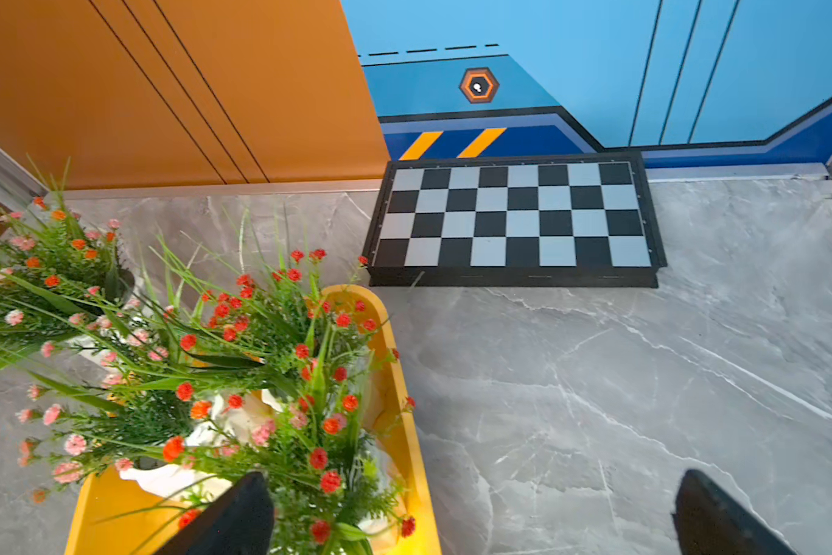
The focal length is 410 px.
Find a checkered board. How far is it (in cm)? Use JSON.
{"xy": [543, 220], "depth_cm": 45.0}
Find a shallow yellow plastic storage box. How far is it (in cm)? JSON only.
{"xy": [101, 543], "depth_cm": 30.1}
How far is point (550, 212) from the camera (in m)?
0.456
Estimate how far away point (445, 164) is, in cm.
52.2
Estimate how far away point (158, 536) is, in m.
0.341
